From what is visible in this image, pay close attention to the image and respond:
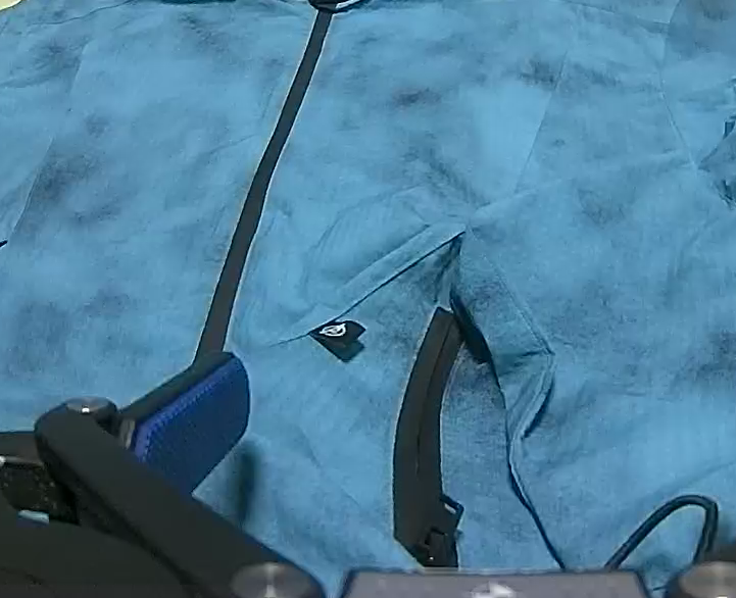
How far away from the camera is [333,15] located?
525 mm

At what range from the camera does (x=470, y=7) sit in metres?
0.481

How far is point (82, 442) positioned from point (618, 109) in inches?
12.85

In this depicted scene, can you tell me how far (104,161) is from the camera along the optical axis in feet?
1.404

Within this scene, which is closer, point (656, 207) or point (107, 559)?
point (107, 559)

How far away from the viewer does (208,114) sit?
459 mm

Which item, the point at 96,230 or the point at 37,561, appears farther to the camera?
the point at 96,230

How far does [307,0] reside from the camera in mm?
546

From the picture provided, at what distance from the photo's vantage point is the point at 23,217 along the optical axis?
1.301ft

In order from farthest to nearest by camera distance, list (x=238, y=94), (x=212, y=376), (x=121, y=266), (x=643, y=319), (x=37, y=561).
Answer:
1. (x=238, y=94)
2. (x=121, y=266)
3. (x=643, y=319)
4. (x=212, y=376)
5. (x=37, y=561)

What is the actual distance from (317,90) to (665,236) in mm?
260

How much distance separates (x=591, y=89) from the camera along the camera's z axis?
37.3 cm

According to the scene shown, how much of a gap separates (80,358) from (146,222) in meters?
0.096

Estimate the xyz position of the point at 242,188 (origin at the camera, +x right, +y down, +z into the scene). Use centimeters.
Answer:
(-6.6, -5.6, 39.0)

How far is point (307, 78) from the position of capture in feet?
1.544

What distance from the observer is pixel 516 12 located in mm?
455

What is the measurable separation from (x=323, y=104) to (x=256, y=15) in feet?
0.515

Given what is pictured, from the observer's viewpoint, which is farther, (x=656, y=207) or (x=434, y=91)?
(x=434, y=91)

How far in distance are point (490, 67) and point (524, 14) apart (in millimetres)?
80

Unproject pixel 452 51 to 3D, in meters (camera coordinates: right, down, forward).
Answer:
(0.049, -0.149, 0.440)

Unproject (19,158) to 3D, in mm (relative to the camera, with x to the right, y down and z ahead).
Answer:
(-227, -82, 447)

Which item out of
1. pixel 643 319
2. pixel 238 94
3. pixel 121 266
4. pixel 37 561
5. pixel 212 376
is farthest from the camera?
pixel 238 94
